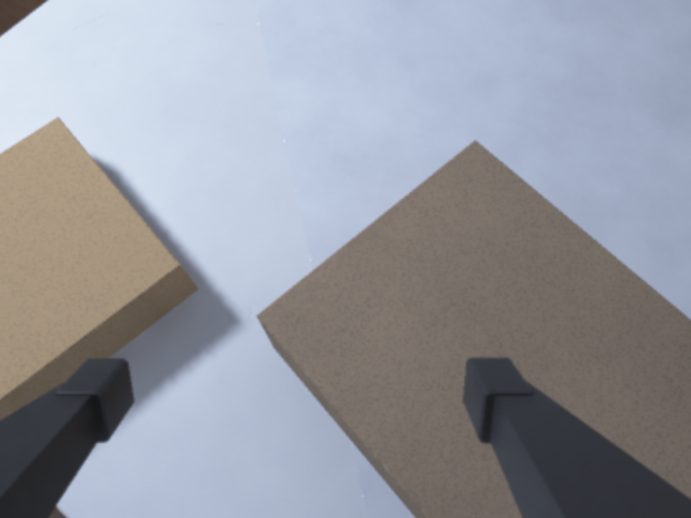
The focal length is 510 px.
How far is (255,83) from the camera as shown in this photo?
371 millimetres

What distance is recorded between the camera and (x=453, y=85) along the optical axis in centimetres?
37.0

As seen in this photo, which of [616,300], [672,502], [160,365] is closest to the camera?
[672,502]

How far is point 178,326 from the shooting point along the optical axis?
0.981 feet

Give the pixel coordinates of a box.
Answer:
[522,305]

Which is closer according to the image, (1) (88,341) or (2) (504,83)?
(1) (88,341)

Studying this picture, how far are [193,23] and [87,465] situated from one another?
12.66 inches

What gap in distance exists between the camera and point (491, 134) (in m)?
0.353

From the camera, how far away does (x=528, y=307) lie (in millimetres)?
234

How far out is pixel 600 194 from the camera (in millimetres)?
335

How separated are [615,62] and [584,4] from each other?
0.059m

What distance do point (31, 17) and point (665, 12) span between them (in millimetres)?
489

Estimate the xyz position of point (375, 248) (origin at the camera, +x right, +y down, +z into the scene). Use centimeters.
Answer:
(1.4, -0.5, 24.5)

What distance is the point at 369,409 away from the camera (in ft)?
0.706

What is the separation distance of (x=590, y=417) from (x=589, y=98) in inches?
9.54

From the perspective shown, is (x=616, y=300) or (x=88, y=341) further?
(x=88, y=341)

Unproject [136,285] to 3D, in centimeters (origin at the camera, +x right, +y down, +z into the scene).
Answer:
(-11.3, 1.5, 26.8)

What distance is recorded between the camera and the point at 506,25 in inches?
15.43
